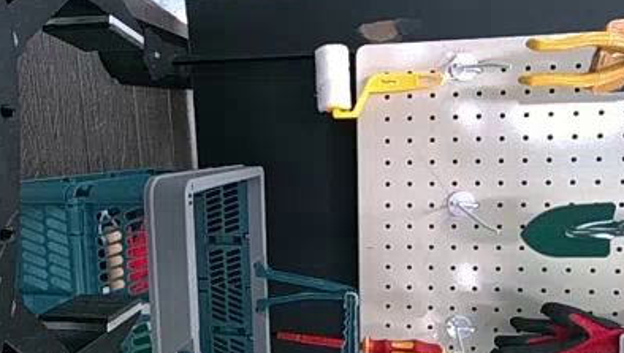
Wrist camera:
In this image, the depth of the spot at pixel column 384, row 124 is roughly 45.9 cm.
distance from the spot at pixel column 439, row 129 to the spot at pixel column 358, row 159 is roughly 11.2 cm
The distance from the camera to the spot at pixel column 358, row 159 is 47.0 cm.
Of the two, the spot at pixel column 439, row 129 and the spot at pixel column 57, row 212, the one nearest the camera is the spot at pixel column 57, row 212.
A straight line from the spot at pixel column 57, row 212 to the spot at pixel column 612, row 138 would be 58.9 cm long.
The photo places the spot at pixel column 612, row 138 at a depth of 42.7 cm.
